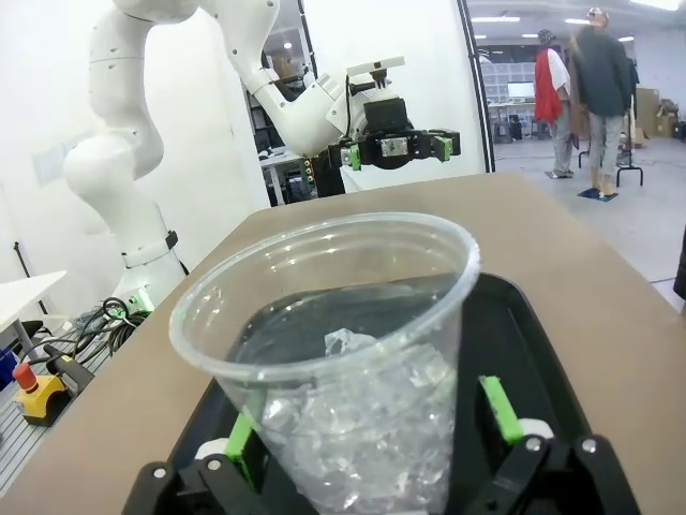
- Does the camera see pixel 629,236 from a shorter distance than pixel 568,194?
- Yes.
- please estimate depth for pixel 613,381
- 22 cm.
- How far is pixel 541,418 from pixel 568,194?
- 363 cm.
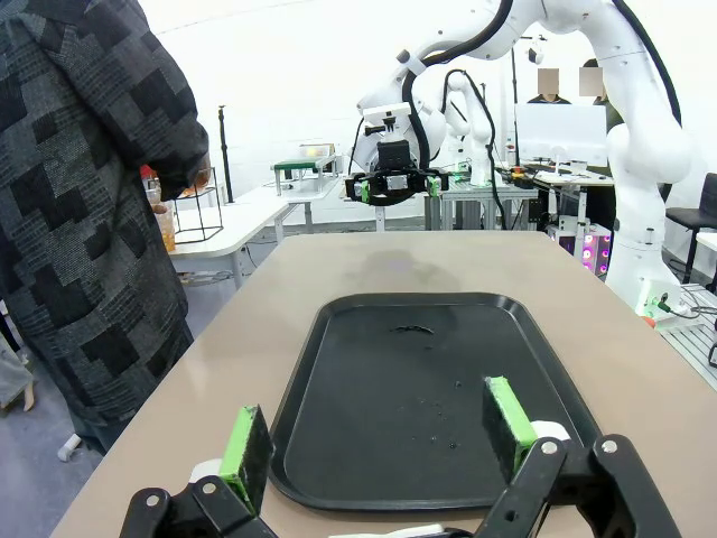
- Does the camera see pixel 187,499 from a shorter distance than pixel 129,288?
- Yes.
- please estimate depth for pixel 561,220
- 244 cm.
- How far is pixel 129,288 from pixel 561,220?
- 260 cm.
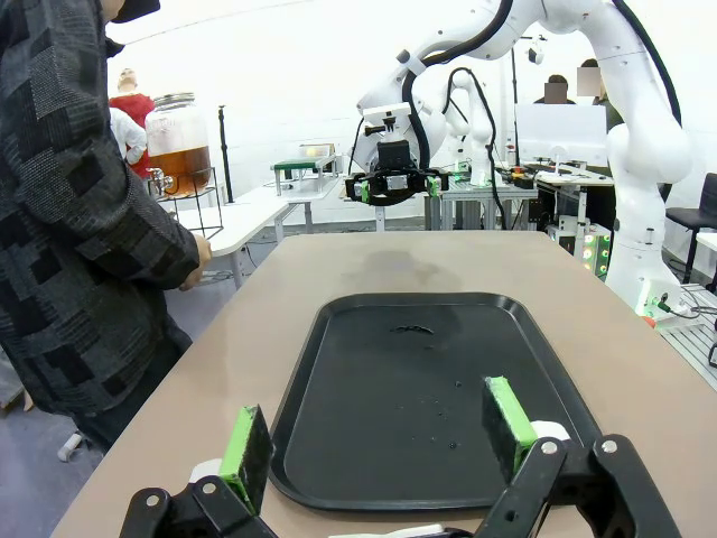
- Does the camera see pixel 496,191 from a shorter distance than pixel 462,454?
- No.
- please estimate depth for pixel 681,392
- 31 cm.
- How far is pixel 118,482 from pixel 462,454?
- 28 cm.
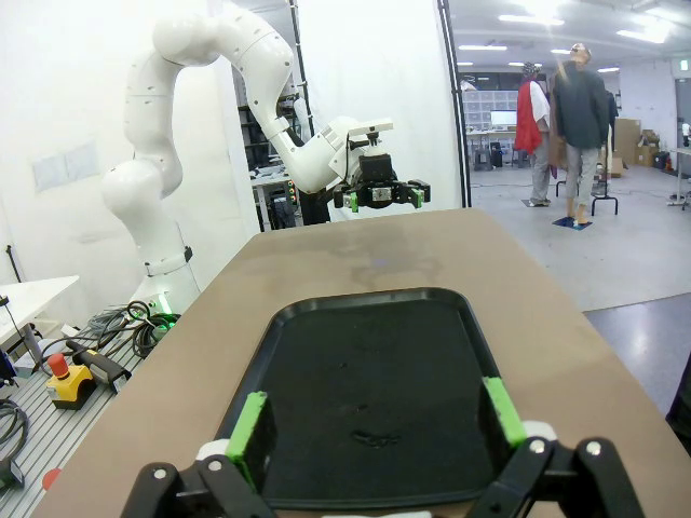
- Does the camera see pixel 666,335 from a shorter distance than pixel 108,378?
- No.
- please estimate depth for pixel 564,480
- 8 cm.
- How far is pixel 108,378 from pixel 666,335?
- 239 cm.
